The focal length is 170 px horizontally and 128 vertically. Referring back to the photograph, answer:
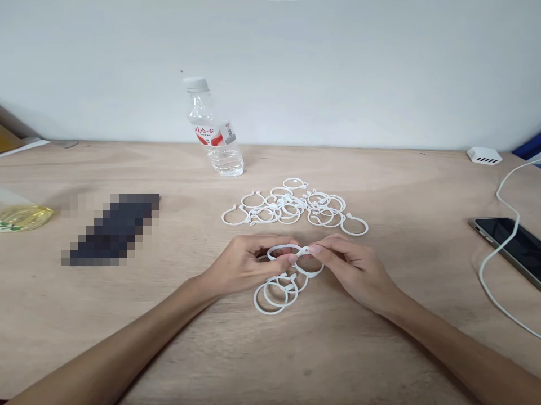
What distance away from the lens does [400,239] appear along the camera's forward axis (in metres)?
0.273

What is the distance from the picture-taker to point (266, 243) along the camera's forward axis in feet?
0.709

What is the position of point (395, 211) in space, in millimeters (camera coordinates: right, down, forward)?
(239, 23, 315)

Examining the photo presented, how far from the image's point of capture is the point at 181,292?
7.83 inches

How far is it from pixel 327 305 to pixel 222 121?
401 mm

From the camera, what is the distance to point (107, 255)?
1.049ft

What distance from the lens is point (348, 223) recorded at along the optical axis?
0.299m

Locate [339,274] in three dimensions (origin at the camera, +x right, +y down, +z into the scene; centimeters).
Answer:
(7.5, 10.2, 18.2)

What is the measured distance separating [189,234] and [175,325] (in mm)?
158

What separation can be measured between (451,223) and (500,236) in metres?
0.095

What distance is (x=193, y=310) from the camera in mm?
191

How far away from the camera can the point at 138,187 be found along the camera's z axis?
399 millimetres

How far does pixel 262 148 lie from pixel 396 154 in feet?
1.265

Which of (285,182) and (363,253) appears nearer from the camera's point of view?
(363,253)

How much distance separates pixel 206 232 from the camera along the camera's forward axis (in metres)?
0.308

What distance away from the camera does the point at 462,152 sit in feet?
1.561

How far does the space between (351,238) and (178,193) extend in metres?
0.362

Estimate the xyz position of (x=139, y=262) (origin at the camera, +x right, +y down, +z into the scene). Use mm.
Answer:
(-192, 117, 276)

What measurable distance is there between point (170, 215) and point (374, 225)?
14.64 inches
